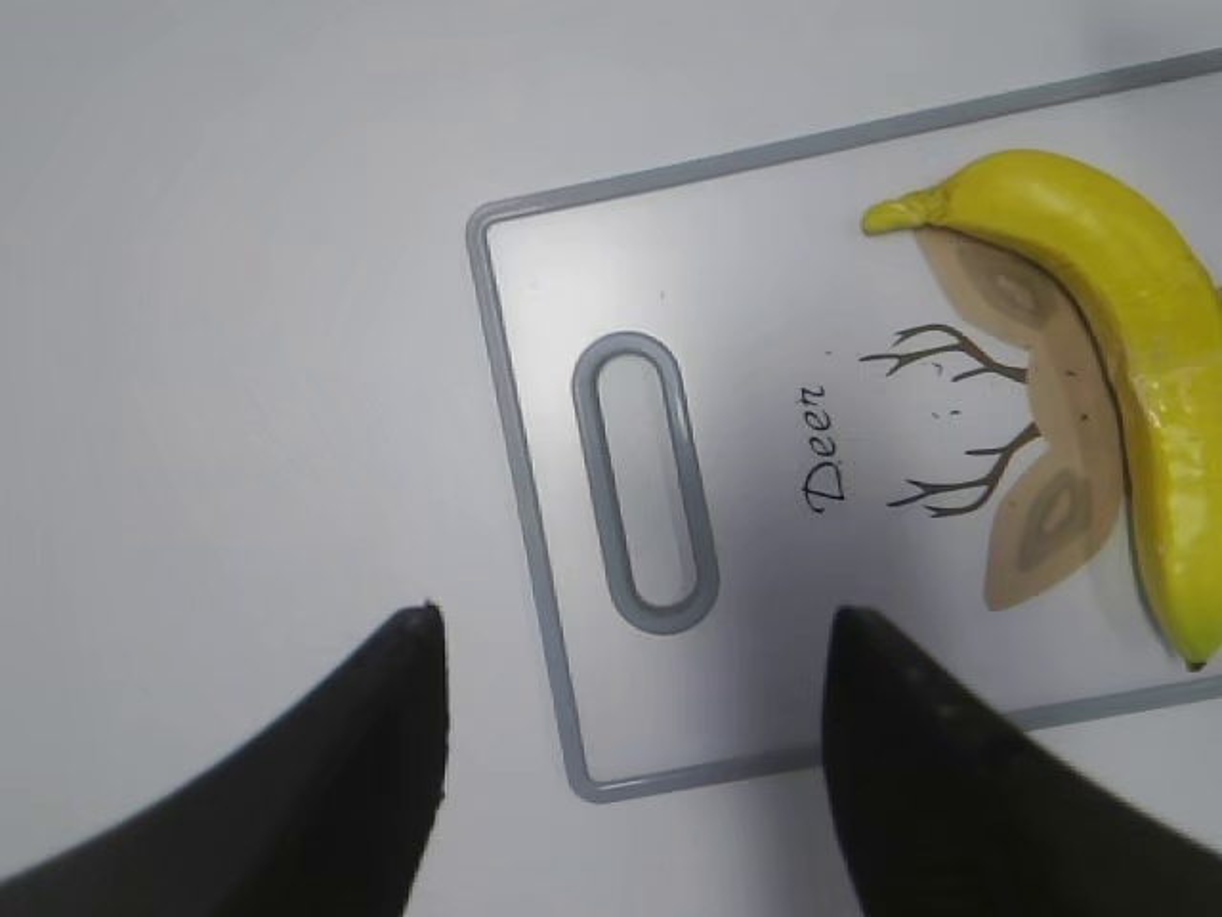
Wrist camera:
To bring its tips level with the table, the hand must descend 23.0 centimetres.
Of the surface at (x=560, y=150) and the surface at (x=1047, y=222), the surface at (x=1047, y=222) is higher.
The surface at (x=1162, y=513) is 3.2 centimetres above the table.
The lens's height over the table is 34.9 centimetres.
